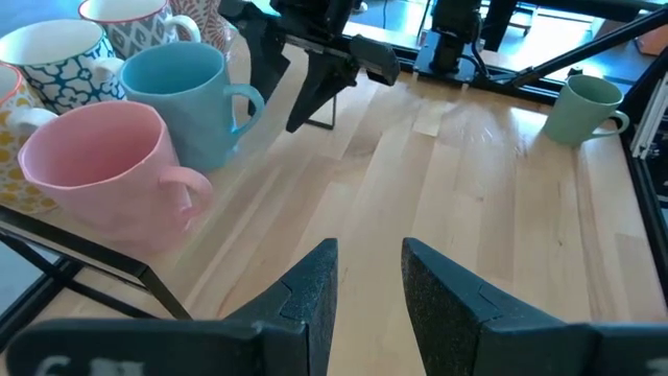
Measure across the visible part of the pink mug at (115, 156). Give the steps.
Physical size ≈ 8.7 cm
Edge pixels: (71, 212), (153, 109)
Apparent size = √((153 - 71)² + (212 - 109)²) = 132 px
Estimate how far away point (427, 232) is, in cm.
48.4
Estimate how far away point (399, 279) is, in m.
0.436
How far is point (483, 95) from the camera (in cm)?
71.2
